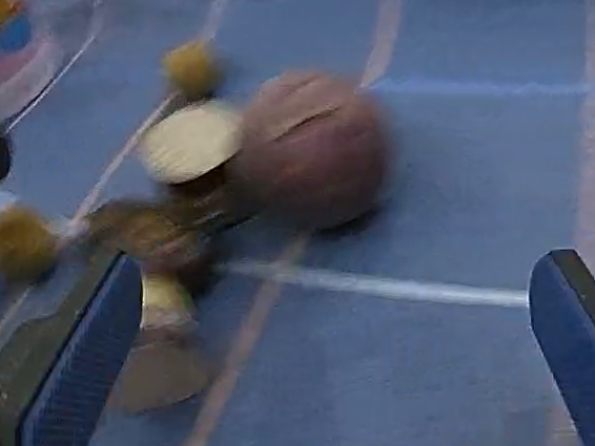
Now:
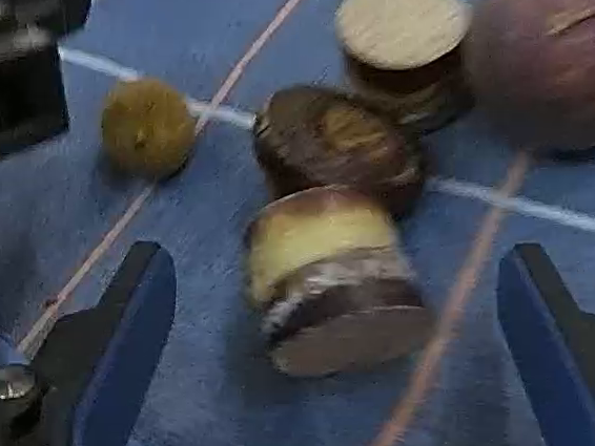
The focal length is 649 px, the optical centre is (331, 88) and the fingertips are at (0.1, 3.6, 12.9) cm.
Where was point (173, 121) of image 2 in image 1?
[37, 235]
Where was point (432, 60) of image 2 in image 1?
[207, 171]
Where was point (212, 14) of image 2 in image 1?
[78, 151]
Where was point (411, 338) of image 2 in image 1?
[199, 379]
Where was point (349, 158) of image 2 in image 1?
[151, 252]
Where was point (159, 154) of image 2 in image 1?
[28, 262]
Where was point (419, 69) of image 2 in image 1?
[200, 179]
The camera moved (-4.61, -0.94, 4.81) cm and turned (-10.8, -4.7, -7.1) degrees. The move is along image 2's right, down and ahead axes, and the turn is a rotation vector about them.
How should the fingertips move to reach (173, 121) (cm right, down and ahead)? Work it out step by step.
In image 1: (37, 235)
Lens distortion: too large to triangulate
Depth by eye ≈ 16.7 cm
Right of the camera = (x - centre x) * depth / focal length = (173 - 331) * 16.7 / 649 = -4.1 cm
Down from the camera = (y - centre y) * depth / focal length = (121 - 88) * 16.7 / 649 = 0.8 cm
From the fingertips = (right, down, depth) - fingertips = (-4.1, 0.8, 16.7) - (0.1, 3.6, 12.9) = (-4.2, -2.8, 3.8) cm
Would the fingertips close on that exact spot? no
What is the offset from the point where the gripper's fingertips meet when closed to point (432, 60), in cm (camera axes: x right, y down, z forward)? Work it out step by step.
In image 1: (207, 171)
Lens distortion: small
Without the rotation = (207, 171) rotated by (10.8, 4.7, 7.1) degrees = (260, 36)
Parallax in x = 260 - 432 = -172 px
Pixels from centre = 260 - 331 = -71 px
Depth = (focal length * move right - pixels from centre * move ahead) / parallax = (649 * (-4.61) - (-71) * 4.81) / (-172) = (-2991.89 - (-341.51)) / (-172) = -2650.38 / (-172) = 15.4 cm
Right of the camera = (x - centre x) * depth / focal length = (432 - 331) * 15.4 / 649 = 2.4 cm
Down from the camera = (y - centre y) * depth / focal length = (60 - 88) * 15.4 / 649 = -0.7 cm
From the fingertips = (right, down, depth) - fingertips = (2.4, -0.7, 15.4) - (0.1, 3.6, 12.9) = (2.3, -4.3, 2.5) cm
Would the fingertips close on that exact spot? no
